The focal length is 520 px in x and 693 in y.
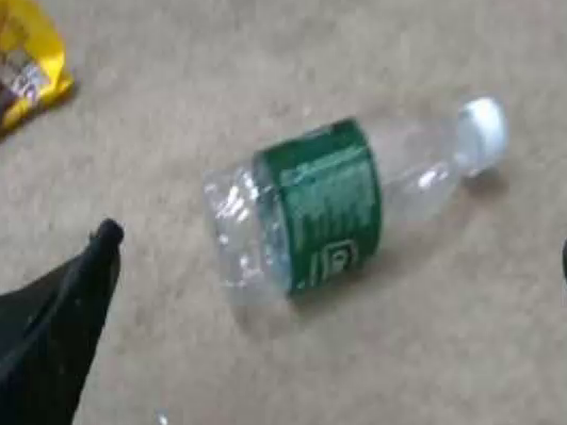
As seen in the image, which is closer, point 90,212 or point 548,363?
point 548,363

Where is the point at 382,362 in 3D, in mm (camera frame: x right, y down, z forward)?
(48, 55, 246)

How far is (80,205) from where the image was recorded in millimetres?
325

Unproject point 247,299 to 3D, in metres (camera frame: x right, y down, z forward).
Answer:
(-0.018, 0.034, 0.263)

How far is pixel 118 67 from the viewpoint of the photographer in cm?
40.6

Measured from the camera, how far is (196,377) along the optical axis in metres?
0.250

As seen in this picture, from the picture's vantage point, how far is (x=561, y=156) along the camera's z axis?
317 mm

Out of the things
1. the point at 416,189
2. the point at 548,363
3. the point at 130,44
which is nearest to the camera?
the point at 548,363

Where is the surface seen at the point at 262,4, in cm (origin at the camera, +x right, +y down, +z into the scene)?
(-1.7, -12.8, 44.3)

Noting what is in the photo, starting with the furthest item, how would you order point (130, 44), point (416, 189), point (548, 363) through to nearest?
point (130, 44), point (416, 189), point (548, 363)

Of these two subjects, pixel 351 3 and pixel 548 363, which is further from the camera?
pixel 351 3

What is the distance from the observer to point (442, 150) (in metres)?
0.298

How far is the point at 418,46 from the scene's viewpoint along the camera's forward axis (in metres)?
0.395

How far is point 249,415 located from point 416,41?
0.857 feet

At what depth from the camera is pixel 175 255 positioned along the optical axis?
29.5 cm

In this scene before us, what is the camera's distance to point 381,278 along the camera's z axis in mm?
274

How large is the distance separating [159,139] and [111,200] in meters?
0.049

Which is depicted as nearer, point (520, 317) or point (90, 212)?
point (520, 317)

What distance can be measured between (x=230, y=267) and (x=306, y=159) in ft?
0.179

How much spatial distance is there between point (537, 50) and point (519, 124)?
0.072m

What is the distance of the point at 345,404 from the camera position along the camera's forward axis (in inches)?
9.26

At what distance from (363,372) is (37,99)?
27.9 cm

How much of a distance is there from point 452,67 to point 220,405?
250mm
